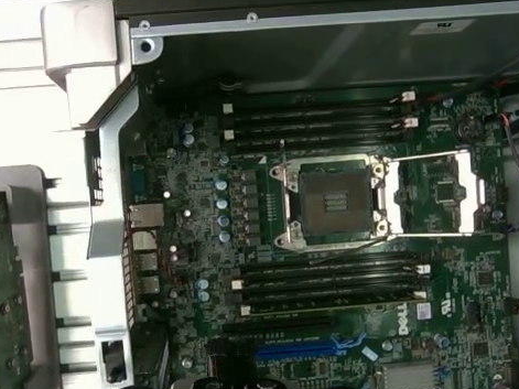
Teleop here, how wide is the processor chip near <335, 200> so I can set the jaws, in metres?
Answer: 0.056 m
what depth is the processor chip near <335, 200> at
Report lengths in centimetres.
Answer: 34.8 cm
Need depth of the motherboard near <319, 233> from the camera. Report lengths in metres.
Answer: 0.348 m
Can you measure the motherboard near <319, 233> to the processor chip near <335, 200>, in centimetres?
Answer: 3.0 cm
